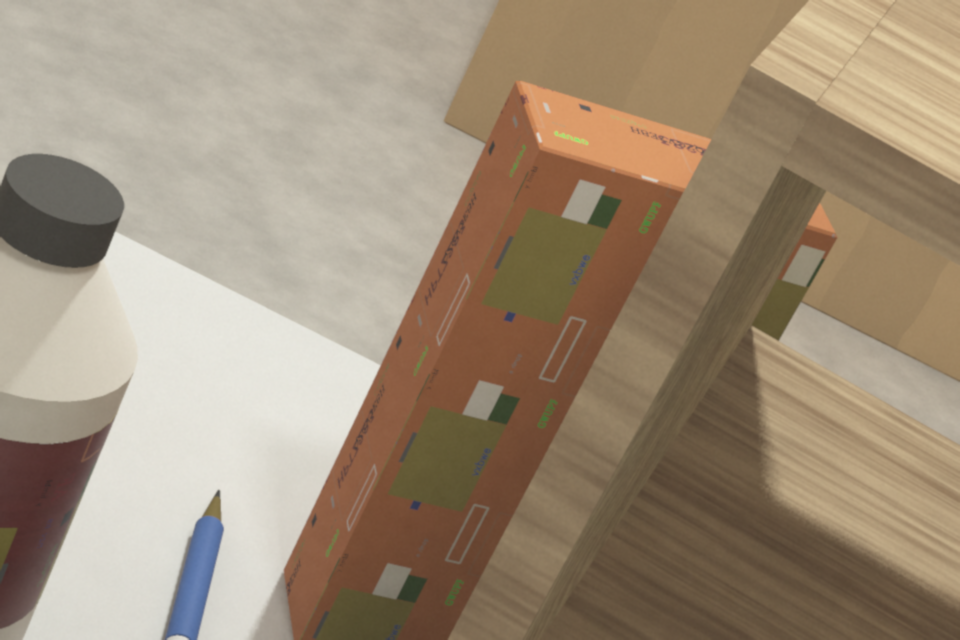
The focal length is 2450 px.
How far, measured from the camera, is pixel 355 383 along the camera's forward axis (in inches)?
33.12

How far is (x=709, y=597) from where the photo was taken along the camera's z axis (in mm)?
522

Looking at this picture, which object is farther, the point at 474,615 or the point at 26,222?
the point at 26,222

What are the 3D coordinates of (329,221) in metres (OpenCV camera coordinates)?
(-0.154, -0.100, 2.502)

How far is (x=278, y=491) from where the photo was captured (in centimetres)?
77.0

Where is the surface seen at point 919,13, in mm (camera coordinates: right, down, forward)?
(76, -53, 425)

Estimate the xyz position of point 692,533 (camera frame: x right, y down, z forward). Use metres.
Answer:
(0.047, 0.047, 0.540)

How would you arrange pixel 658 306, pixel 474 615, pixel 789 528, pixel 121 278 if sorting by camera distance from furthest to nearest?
pixel 121 278
pixel 789 528
pixel 474 615
pixel 658 306

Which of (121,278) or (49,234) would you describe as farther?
(121,278)

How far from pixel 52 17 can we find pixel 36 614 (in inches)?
79.50

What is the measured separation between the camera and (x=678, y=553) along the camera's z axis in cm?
53.1

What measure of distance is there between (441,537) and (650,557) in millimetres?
173

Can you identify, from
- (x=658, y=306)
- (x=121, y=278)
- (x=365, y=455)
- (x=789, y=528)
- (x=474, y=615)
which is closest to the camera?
(x=658, y=306)

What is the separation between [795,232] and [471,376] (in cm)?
12.1

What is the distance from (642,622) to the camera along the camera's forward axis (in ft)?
1.65

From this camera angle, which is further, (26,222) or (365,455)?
(365,455)

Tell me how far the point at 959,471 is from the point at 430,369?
14.3cm

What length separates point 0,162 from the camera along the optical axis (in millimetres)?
2333

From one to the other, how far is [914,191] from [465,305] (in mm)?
288

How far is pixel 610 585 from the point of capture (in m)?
0.51

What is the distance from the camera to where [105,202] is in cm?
60.1

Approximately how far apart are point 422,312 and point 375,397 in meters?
0.03

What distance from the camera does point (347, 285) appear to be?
2409 mm
